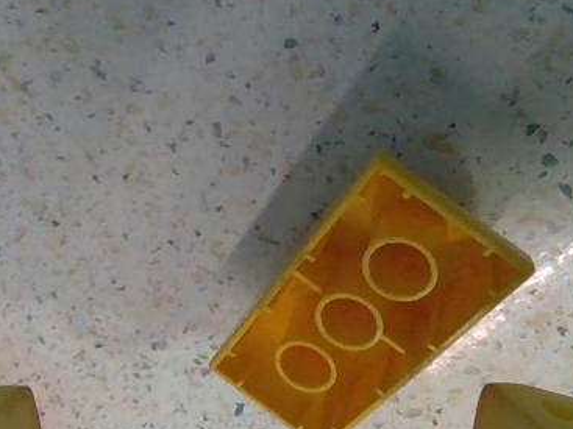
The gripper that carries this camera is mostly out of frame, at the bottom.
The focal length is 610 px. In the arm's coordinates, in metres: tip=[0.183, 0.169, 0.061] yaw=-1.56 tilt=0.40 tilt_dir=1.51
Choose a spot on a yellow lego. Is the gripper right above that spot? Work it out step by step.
Yellow lego: pixel (370, 298)
Going straight down, the gripper lands at: (318, 306)
Offset right in the image: about 0.010 m
Offset up in the image: about 0.005 m
Image right, in the arm's axes = (cos(yaw), sin(yaw)) = (cos(-1.56), sin(-1.56)) = (0.011, -1.000)
Image up, in the arm's axes = (-sin(yaw), cos(yaw)) = (1.000, 0.011)
Move = offset right * image right + offset up * image up = 0.010 * (0.011, -1.000) + 0.005 * (1.000, 0.011) = (0.005, -0.010) m
Goal = tip + move = (0.183, 0.169) + (0.005, -0.010) = (0.188, 0.159) m
Distance to move = sqrt(0.005^2 + (-0.010)^2) = 0.011 m
Lined up (within 0.02 m)? 0.011 < 0.02, so yes
